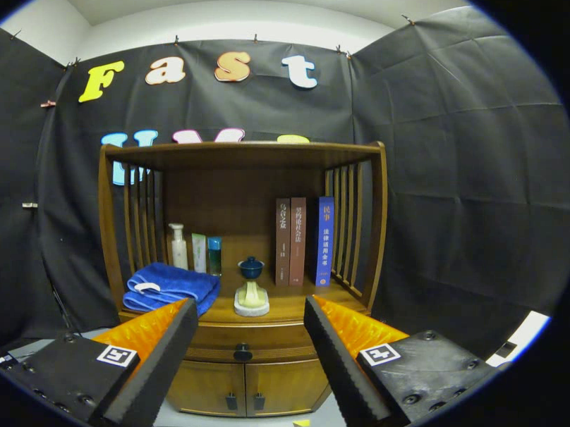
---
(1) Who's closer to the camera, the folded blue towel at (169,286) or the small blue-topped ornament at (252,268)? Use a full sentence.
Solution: Between the folded blue towel at (169,286) and the small blue-topped ornament at (252,268), the lens is nearest to the folded blue towel.
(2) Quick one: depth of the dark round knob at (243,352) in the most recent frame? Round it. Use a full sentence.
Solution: The distance between the lens and the dark round knob at (243,352) in the most recent frame is 0.37 m.
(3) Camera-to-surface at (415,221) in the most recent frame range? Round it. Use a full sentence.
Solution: The depth of the surface at (415,221) in the most recent frame is 0.87 m.
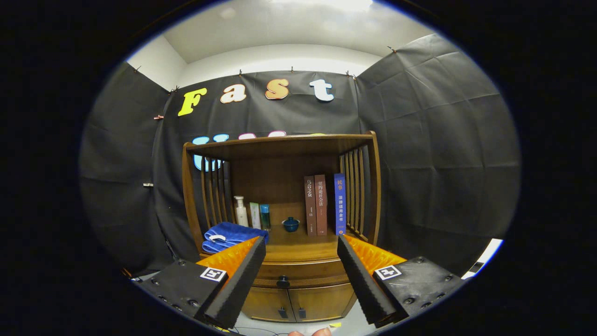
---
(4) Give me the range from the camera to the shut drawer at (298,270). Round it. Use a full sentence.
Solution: The camera sees the shut drawer at (298,270) at a depth of 0.34 m.
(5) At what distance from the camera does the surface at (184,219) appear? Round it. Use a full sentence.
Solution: From the lens, the surface at (184,219) is about 0.96 m away.
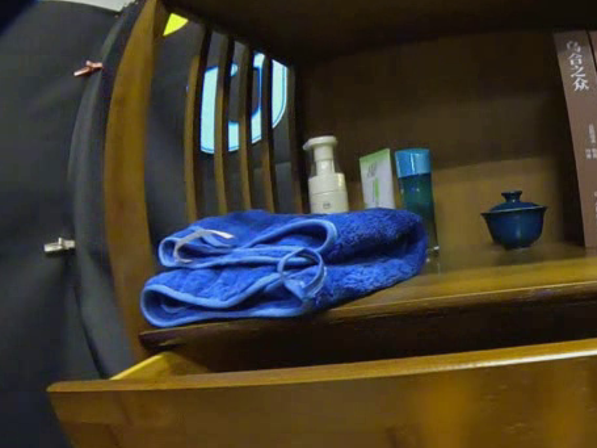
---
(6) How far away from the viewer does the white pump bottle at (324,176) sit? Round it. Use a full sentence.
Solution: From the viewpoint of this photo, the white pump bottle at (324,176) is 0.51 m away.
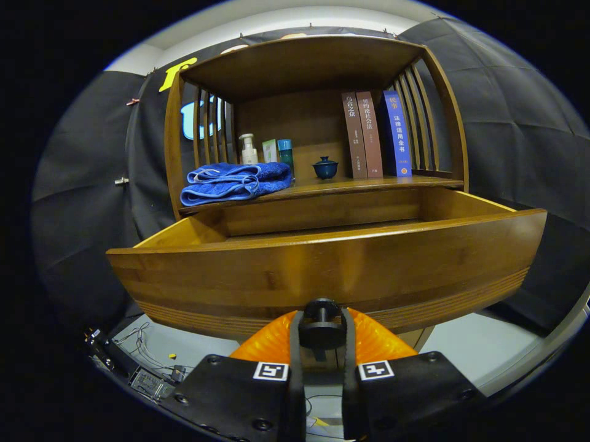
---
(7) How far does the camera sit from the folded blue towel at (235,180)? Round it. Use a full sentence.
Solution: Seen from the camera, the folded blue towel at (235,180) lies at a depth of 0.32 m.
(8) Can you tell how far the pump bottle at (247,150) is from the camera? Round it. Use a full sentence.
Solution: In this image, the depth of the pump bottle at (247,150) is roughly 0.53 m.
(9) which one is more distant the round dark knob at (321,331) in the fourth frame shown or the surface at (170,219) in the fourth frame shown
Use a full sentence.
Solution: Between the round dark knob at (321,331) in the fourth frame shown and the surface at (170,219) in the fourth frame shown, the more distant from the lens is the surface at (170,219) in the fourth frame shown.
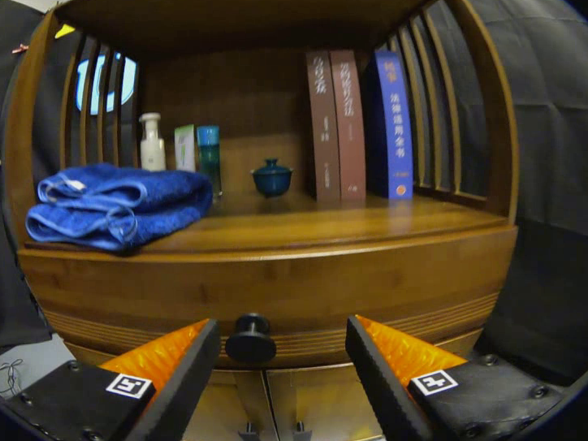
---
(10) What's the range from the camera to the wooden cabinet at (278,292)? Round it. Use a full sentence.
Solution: The wooden cabinet at (278,292) is at a depth of 0.19 m.
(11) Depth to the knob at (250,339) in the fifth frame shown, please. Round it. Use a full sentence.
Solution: Looking through the camera, the knob at (250,339) in the fifth frame shown is about 0.17 m away.
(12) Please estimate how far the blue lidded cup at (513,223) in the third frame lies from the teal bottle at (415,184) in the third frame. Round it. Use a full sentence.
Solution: As the crow flies, the blue lidded cup at (513,223) in the third frame to the teal bottle at (415,184) in the third frame is 0.12 m.
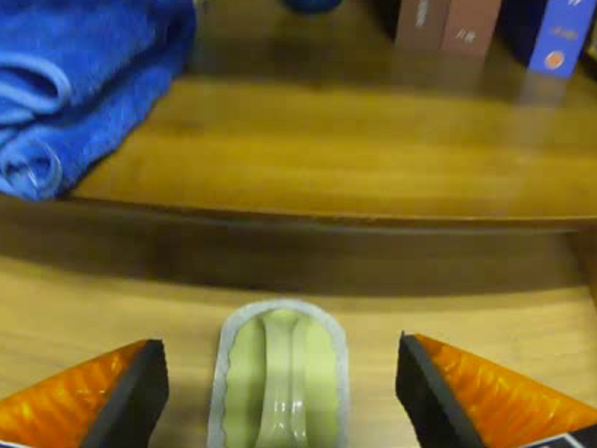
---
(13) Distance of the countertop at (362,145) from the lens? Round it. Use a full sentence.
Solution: Looking through the camera, the countertop at (362,145) is about 0.24 m away.
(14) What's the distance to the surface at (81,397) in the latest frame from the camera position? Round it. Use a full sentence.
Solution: The surface at (81,397) in the latest frame has a depth from the camera of 0.11 m.
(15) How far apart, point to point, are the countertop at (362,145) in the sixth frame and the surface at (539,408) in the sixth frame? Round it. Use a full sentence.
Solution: A string stretched from the countertop at (362,145) in the sixth frame to the surface at (539,408) in the sixth frame would measure 0.18 m.
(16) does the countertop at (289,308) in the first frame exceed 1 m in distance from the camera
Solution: nope
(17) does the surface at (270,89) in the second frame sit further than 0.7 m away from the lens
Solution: yep
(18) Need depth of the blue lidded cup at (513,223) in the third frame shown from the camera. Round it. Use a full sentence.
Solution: The distance from the camera to the blue lidded cup at (513,223) in the third frame shown is 0.40 m.
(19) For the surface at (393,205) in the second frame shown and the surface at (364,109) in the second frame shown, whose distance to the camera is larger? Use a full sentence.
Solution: In terms of distance to the camera, between the surface at (393,205) in the second frame shown and the surface at (364,109) in the second frame shown the larger belongs to the surface at (364,109) in the second frame shown.
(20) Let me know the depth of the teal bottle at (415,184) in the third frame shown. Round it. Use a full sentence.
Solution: Looking through the camera, the teal bottle at (415,184) in the third frame shown is about 0.46 m away.
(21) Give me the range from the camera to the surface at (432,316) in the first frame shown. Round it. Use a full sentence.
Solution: The surface at (432,316) in the first frame shown appears at a camera distance of 0.72 m.
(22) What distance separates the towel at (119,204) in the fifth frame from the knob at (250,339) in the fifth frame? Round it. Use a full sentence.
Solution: Measured point to point, the towel at (119,204) in the fifth frame and the knob at (250,339) in the fifth frame are 0.17 m apart.
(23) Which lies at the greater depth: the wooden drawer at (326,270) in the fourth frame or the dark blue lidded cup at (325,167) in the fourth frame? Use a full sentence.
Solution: Measured from the camera, the farther of the wooden drawer at (326,270) in the fourth frame and the dark blue lidded cup at (325,167) in the fourth frame is the dark blue lidded cup.
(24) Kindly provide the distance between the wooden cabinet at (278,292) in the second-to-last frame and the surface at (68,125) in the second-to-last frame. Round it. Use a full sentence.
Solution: The estimated distance from the surface at (68,125) in the second-to-last frame to the wooden cabinet at (278,292) in the second-to-last frame is 0.37 m.
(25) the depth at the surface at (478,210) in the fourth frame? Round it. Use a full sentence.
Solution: The surface at (478,210) in the fourth frame lies at roughly 0.20 m from the camera.
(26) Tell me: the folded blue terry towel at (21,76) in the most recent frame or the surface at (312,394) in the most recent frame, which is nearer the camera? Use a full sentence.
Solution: Of the surface at (312,394) in the most recent frame and the folded blue terry towel at (21,76) in the most recent frame, the one nearer the lens is the folded blue terry towel at (21,76) in the most recent frame.
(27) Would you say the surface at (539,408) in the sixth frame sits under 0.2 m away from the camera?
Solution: yep
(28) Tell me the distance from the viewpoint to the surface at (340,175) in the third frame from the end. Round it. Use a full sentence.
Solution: The surface at (340,175) in the third frame from the end is at a depth of 0.57 m.
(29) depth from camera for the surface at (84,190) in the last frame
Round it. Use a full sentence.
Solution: Along the camera's viewing axis, the surface at (84,190) in the last frame is 0.20 m out.
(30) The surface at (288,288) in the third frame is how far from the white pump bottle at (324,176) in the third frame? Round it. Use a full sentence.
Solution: The direct distance between the white pump bottle at (324,176) in the third frame and the surface at (288,288) in the third frame works out to 0.30 m.
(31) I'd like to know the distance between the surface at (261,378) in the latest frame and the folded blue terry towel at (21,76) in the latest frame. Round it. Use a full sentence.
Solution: Measured in 3D, the distance from the surface at (261,378) in the latest frame to the folded blue terry towel at (21,76) in the latest frame is 0.21 m.
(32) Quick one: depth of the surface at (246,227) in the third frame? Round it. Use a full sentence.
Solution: Relative to the camera, the surface at (246,227) in the third frame sits at a depth of 0.38 m.
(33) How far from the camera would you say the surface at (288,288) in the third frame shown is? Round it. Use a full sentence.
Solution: The photo places the surface at (288,288) in the third frame shown at a depth of 0.23 m.
